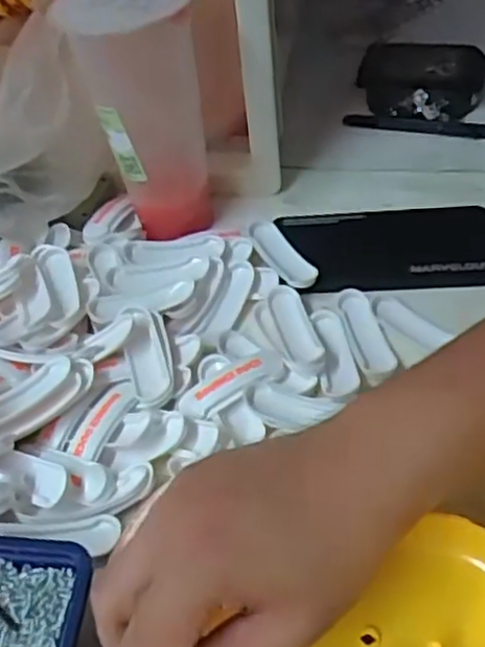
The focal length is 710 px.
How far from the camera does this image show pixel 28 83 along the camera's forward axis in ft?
1.576

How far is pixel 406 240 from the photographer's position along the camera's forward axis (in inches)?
19.58

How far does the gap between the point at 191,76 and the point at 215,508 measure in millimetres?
312

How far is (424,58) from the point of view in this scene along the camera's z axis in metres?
0.622

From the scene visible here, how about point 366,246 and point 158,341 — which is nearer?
point 158,341

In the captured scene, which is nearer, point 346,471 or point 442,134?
point 346,471

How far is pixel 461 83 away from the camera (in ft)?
1.984

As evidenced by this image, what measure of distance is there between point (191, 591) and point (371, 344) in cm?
22.7

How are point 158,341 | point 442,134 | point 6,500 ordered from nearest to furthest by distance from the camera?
point 6,500 → point 158,341 → point 442,134

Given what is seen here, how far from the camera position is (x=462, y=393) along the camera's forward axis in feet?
0.972

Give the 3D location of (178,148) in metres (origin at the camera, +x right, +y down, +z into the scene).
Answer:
(-0.046, -0.125, 0.502)

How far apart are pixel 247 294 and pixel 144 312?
7.3 cm

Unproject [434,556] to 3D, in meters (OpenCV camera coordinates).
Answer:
(0.087, 0.105, 0.321)

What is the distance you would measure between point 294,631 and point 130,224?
1.201ft

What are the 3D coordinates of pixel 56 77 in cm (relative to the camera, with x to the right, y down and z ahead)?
(-12.8, -17.0, 48.8)

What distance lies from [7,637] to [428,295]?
316mm

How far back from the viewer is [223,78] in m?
0.557

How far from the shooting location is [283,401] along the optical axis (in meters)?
0.419

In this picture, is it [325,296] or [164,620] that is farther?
[325,296]

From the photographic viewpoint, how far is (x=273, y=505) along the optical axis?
0.274 m

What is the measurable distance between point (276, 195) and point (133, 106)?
0.505 ft

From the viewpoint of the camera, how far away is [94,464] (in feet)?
1.331

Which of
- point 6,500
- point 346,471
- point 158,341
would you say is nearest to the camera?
point 346,471
